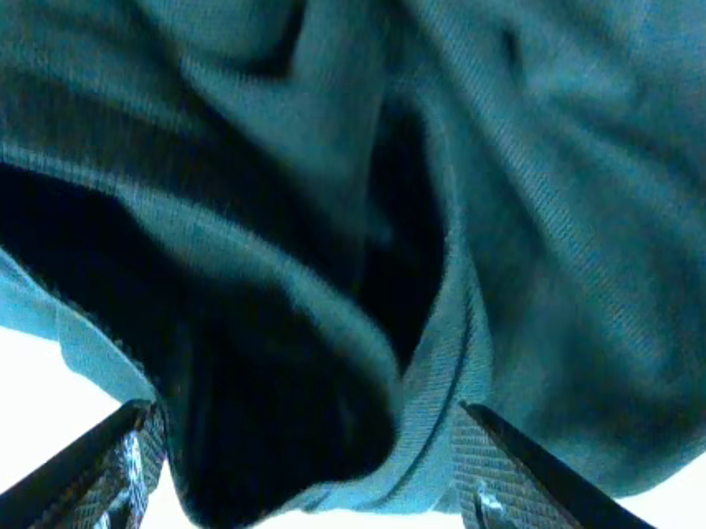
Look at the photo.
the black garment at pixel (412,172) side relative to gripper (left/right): right
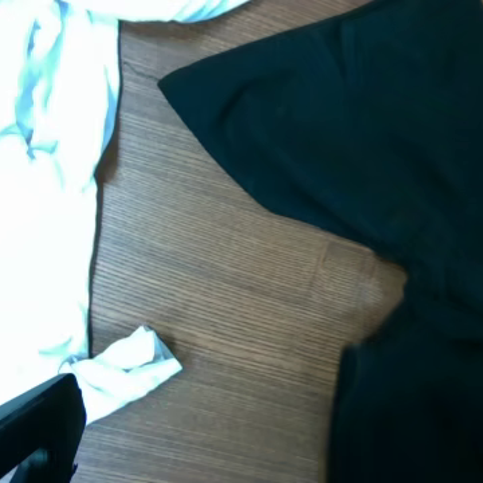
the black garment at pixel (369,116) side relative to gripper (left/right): right
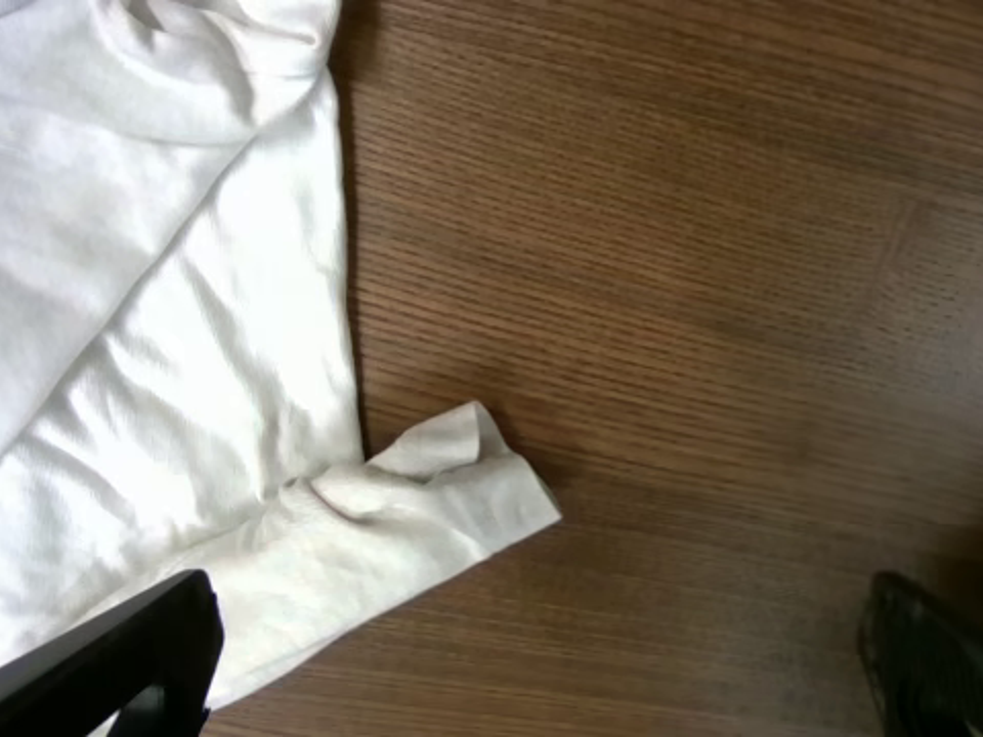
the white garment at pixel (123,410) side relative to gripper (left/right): left
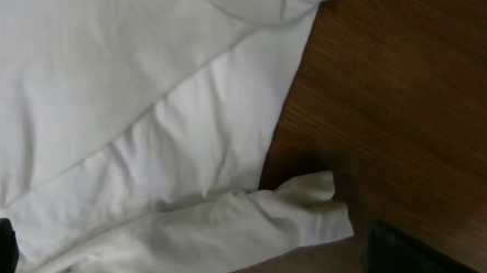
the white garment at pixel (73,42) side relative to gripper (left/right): left
